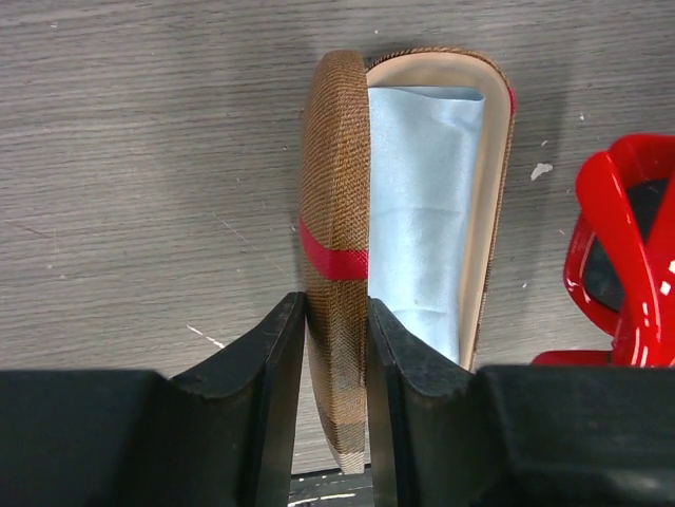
- How much distance separates the camera from the spot at pixel x=114, y=138?
Options: 15.9 cm | 7.4 cm
- 15.9 cm
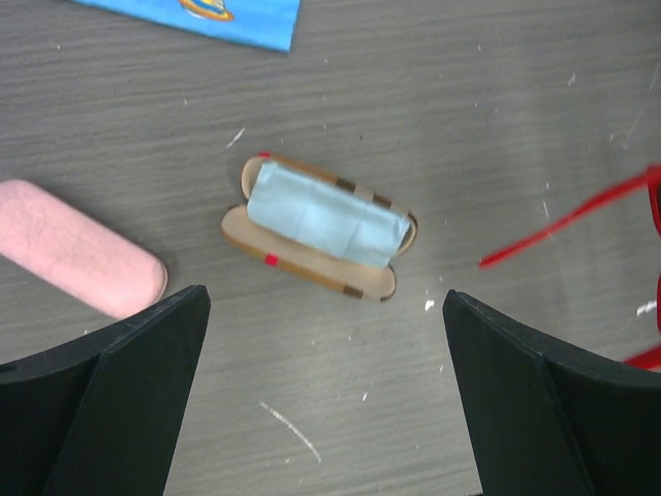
- How much distance separates the camera from the spot at pixel x=592, y=117?
Options: 41.0 cm | 20.6 cm
- 41.0 cm
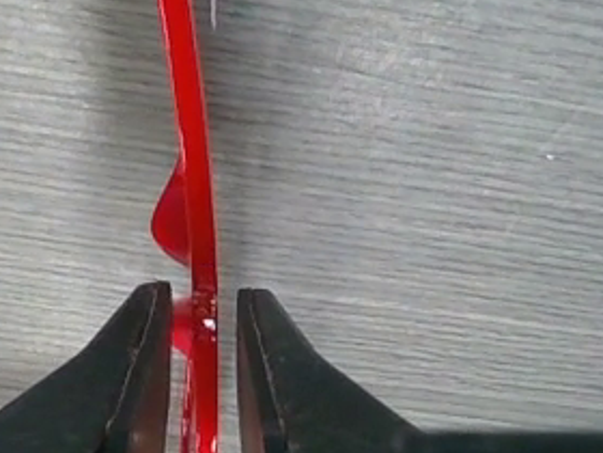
- How much distance separates the camera from the spot at pixel x=347, y=348?
Options: 51.6 cm | 83.4 cm | 19.7 cm | 31.9 cm
- 19.7 cm
